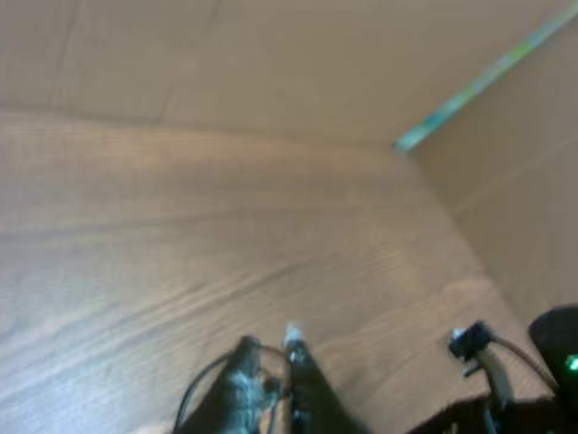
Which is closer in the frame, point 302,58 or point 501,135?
point 302,58

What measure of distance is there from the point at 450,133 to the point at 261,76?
0.627 meters

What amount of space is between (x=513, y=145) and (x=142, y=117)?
2.693 ft

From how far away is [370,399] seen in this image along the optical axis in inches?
20.66

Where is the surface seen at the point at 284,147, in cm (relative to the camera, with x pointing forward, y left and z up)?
(73.6, 0.8, 13.0)

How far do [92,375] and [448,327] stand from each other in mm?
618

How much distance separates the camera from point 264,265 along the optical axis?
1.775 ft

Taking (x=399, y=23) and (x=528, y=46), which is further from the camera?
(x=528, y=46)

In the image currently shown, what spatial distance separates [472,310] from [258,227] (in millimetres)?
532

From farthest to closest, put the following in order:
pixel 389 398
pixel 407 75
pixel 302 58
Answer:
pixel 407 75
pixel 302 58
pixel 389 398

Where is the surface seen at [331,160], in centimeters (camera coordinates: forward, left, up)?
(81.5, -8.8, 11.6)

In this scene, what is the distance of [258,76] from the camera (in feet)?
1.924

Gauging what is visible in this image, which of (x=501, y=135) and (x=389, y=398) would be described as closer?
(x=389, y=398)

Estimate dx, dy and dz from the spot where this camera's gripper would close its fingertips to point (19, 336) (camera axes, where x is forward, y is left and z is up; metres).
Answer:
(0.230, 0.227, -0.069)

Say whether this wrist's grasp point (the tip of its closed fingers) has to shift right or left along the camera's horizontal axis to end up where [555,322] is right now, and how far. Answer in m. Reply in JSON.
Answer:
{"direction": "right", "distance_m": 0.216}

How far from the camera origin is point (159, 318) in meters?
0.409

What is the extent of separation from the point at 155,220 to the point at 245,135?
26.7cm

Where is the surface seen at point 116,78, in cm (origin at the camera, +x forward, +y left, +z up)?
(47.3, 21.3, 17.0)

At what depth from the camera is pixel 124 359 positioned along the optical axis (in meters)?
0.366

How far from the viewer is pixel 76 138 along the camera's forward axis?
18.47 inches

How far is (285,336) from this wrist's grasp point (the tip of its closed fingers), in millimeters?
418

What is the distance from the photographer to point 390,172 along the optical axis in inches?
37.71

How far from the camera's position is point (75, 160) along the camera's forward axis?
0.451 metres

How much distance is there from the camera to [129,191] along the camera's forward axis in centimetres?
47.5

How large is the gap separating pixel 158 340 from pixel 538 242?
34.18 inches

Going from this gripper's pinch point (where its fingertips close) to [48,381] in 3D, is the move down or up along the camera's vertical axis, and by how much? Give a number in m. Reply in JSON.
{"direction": "down", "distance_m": 0.105}

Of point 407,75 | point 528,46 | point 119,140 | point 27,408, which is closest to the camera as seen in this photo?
point 27,408
